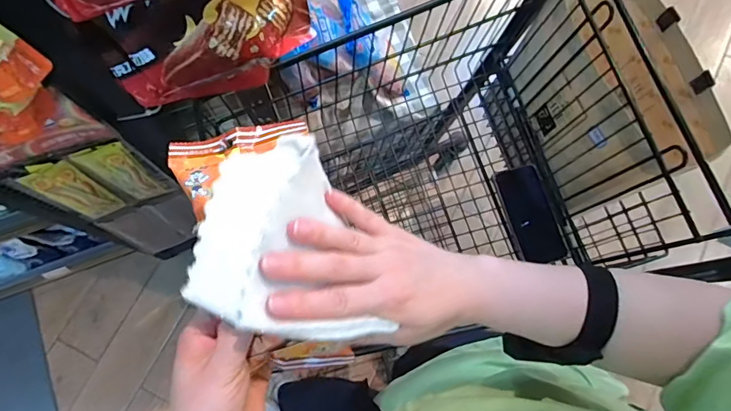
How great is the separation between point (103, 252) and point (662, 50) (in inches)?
59.07

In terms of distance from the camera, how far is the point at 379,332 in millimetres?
306

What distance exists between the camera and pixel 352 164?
139.3 centimetres

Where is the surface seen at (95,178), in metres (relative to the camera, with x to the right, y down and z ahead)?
(-0.472, -0.048, 0.803)

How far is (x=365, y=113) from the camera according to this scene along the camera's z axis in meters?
1.314

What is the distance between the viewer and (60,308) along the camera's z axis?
150.3 centimetres

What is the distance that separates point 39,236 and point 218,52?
3.529 ft

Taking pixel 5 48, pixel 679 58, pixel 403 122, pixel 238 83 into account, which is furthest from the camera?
pixel 403 122

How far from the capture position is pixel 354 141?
1371mm

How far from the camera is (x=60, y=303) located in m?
1.500

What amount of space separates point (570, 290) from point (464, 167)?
114.9 centimetres

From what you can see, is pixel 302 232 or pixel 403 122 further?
pixel 403 122

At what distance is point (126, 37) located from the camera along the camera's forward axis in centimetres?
43.3

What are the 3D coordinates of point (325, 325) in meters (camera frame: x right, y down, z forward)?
(-0.025, 0.076, 0.289)

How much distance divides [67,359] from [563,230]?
1.560m

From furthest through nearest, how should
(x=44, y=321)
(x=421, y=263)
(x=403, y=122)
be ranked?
(x=44, y=321) → (x=403, y=122) → (x=421, y=263)

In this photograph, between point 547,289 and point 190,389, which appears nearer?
point 190,389

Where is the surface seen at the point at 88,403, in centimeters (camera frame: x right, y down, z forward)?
(-89.0, 63.7, 147.8)

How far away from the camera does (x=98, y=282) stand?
1523 millimetres

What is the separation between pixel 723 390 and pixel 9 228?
1.401m

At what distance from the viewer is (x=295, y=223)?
0.283 meters

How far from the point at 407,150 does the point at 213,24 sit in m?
0.937

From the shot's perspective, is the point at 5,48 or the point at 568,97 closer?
the point at 5,48
